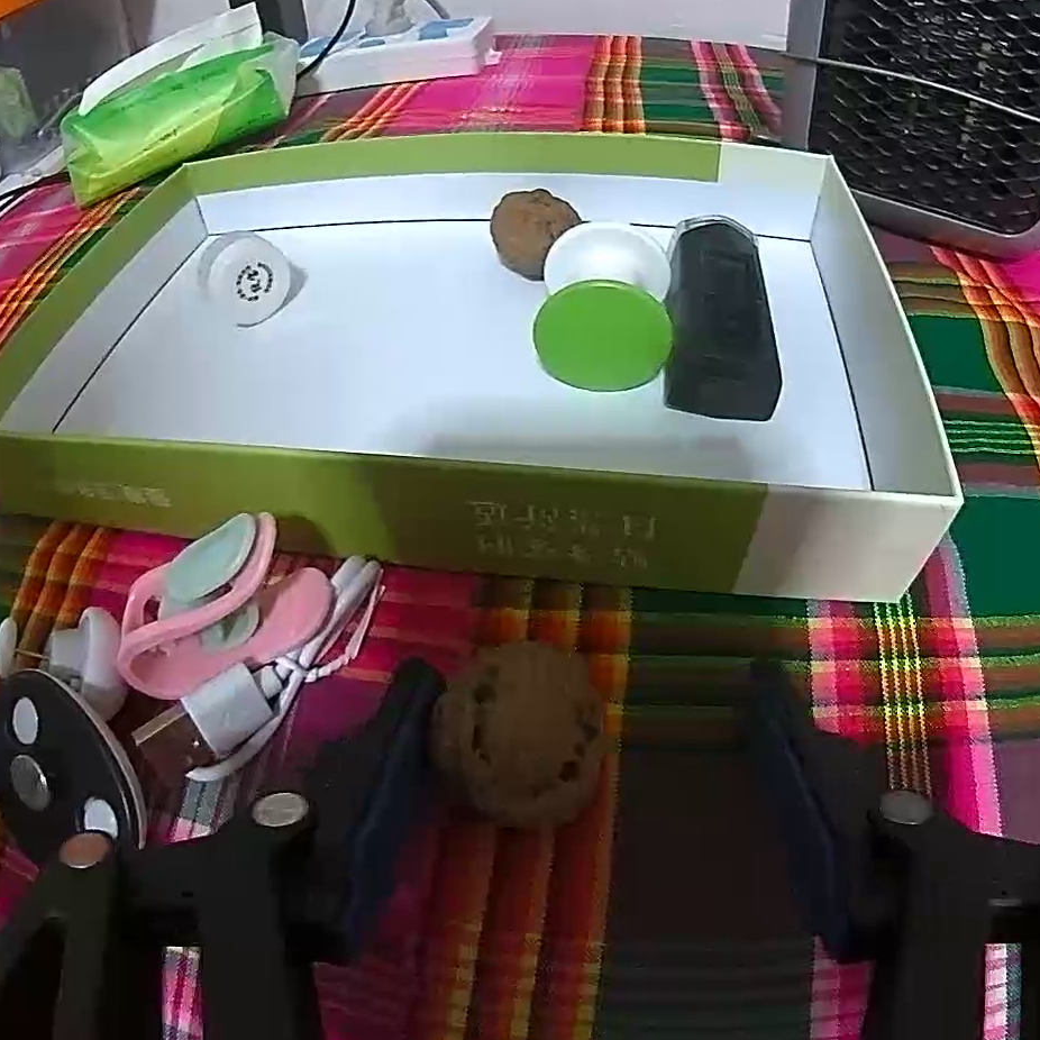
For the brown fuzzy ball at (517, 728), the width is 2.8 centimeters.
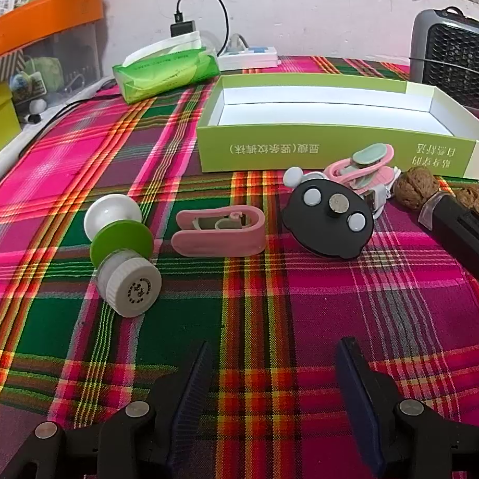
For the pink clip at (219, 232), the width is 2.5 centimeters.
